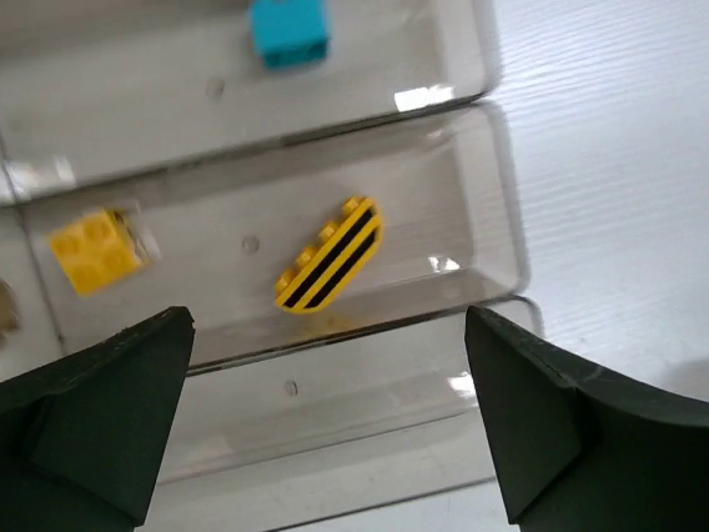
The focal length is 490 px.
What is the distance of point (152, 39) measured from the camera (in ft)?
0.755

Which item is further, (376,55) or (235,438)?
(235,438)

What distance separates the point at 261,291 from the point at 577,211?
0.170m

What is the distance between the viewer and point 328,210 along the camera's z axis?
24.8 cm

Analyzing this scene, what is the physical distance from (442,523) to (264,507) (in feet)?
0.333

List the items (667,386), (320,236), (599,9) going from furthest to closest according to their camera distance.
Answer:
(667,386) > (599,9) > (320,236)

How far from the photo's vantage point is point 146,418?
11.6cm

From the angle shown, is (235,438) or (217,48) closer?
(217,48)

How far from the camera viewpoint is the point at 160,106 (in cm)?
23.5

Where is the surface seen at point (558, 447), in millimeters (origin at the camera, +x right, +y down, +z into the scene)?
(36, 32, 86)

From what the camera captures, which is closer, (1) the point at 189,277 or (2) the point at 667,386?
(1) the point at 189,277

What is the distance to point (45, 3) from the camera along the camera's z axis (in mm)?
224

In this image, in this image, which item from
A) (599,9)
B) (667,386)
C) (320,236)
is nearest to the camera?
(320,236)

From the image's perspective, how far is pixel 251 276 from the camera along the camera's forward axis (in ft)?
0.820

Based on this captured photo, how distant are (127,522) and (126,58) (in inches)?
8.22

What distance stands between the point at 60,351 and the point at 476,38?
0.264m

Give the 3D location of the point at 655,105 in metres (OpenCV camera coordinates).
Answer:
(0.155, -0.083, 0.252)

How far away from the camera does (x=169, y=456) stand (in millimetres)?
261

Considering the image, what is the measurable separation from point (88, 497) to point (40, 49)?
22.4cm

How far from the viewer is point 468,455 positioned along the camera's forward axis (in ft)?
0.896

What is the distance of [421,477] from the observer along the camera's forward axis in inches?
10.75

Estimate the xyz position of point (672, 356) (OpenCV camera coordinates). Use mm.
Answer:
(177, 50, 273)

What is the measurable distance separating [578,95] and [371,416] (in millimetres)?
199
